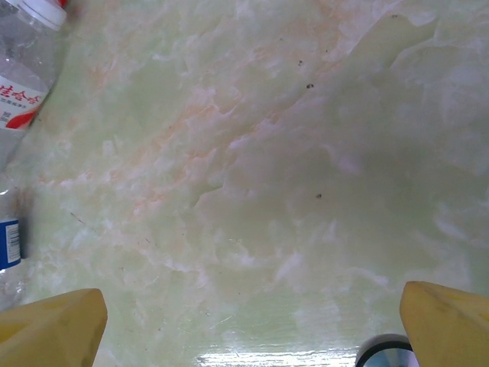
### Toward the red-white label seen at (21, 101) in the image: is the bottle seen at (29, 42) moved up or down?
down

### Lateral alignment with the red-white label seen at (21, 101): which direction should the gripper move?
left

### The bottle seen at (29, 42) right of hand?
no

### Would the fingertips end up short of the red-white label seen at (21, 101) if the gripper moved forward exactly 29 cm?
no

